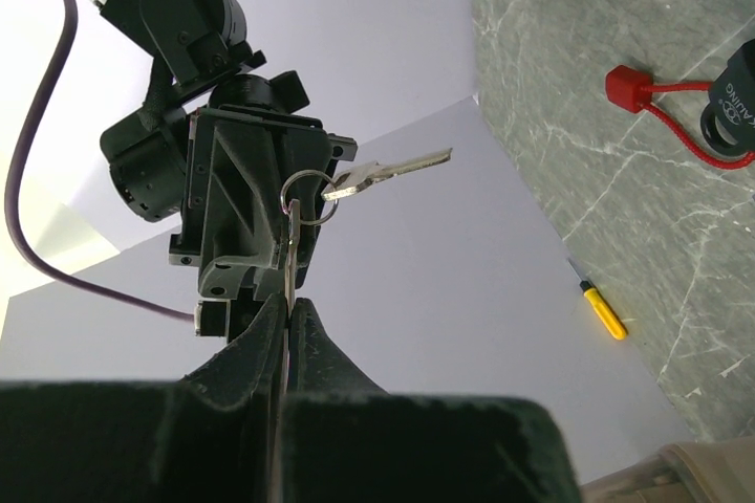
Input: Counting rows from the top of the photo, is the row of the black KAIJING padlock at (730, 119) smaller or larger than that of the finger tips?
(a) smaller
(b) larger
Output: (a)
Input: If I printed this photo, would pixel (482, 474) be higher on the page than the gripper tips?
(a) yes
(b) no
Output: (b)
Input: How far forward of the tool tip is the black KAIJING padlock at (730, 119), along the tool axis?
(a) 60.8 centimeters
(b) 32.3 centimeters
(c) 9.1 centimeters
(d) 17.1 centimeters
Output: (d)
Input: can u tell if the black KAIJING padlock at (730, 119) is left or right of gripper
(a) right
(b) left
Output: (a)
